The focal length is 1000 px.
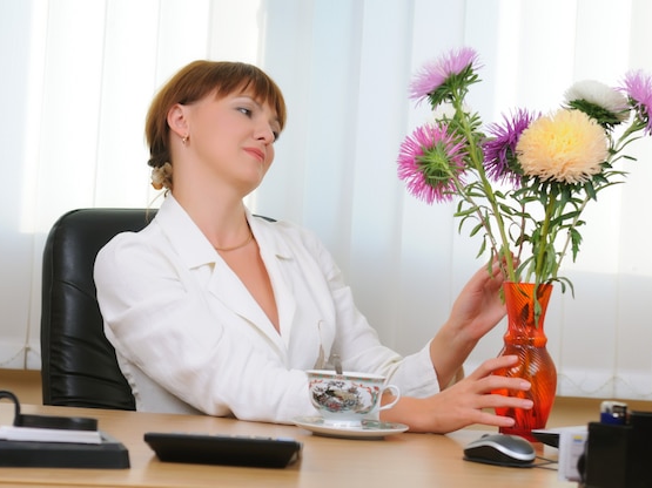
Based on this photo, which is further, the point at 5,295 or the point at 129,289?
the point at 5,295

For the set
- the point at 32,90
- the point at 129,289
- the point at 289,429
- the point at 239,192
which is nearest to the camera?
the point at 289,429

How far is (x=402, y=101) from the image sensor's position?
231cm

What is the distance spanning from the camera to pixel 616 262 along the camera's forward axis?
2341mm

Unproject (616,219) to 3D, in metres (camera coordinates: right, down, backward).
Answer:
(0.68, -0.06, -2.35)

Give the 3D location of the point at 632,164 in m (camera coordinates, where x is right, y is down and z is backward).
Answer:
(0.73, -0.19, -2.37)

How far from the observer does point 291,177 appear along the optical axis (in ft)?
7.48

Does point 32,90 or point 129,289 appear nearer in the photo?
point 129,289

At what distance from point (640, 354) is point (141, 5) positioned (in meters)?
1.41

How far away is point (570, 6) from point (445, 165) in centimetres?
116

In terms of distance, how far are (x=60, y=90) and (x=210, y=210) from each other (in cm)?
60

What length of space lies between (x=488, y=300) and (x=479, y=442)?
0.50 meters

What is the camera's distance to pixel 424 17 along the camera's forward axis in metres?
2.31

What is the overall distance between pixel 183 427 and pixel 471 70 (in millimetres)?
625

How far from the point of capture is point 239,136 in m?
1.82

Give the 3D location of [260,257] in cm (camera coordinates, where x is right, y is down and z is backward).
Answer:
(-13, 3, -190)

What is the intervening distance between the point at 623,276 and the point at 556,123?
3.78 feet

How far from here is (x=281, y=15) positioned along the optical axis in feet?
7.54

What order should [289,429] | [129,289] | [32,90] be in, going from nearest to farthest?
1. [289,429]
2. [129,289]
3. [32,90]

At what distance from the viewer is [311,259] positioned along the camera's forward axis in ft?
6.40

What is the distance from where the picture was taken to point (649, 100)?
1348 mm

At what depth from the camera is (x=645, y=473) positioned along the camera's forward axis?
77 centimetres
